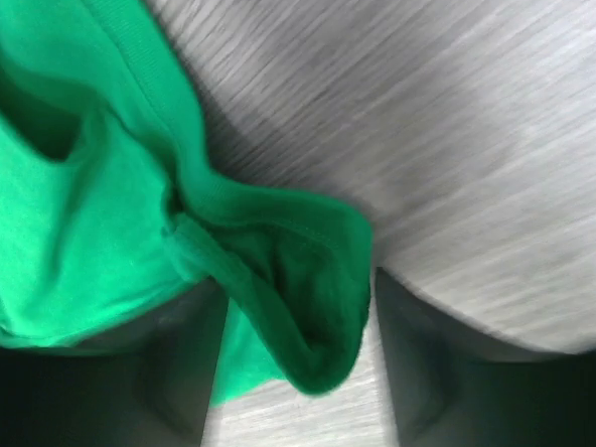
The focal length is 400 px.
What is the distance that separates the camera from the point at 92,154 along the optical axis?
148 mm

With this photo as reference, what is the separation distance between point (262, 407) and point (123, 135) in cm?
16.6

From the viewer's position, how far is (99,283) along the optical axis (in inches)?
7.14

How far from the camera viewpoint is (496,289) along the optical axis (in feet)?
0.466

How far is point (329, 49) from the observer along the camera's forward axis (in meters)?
0.117

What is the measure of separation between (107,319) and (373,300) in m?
0.133

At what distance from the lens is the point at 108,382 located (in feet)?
0.180

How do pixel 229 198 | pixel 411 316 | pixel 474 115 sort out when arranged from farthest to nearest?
1. pixel 229 198
2. pixel 474 115
3. pixel 411 316

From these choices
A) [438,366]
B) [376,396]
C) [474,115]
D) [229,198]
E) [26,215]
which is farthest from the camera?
[376,396]

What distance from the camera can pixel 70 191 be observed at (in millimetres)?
155

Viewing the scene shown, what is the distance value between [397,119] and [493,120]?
1.10 inches

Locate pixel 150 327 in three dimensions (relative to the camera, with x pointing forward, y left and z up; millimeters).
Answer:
(84, 31, -22)

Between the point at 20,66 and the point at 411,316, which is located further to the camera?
the point at 20,66

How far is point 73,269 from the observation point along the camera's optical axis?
0.181 meters

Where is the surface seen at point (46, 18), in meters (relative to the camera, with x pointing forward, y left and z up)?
(0.128, 0.081, 0.066)

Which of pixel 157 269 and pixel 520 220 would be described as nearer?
pixel 520 220

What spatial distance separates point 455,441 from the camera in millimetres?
66

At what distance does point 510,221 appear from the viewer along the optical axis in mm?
127

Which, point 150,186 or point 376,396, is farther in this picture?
point 376,396

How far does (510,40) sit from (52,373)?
12.2 centimetres

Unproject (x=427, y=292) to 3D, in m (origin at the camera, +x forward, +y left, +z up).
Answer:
(0.152, -0.050, -0.027)

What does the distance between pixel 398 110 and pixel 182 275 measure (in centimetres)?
10.1

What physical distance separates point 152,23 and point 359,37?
66 mm
